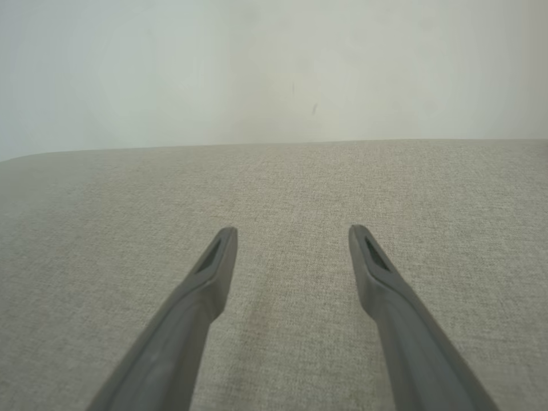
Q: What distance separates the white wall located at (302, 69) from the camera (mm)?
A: ~450 millimeters
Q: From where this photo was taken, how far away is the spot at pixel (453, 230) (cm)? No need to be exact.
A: ~16 centimeters
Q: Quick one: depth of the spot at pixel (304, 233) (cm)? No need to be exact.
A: ~18 centimeters
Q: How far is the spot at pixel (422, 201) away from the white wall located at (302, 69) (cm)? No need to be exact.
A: ~34 centimeters
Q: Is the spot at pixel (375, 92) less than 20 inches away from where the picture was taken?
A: Yes
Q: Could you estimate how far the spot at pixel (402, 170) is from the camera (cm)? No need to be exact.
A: ~23 centimeters
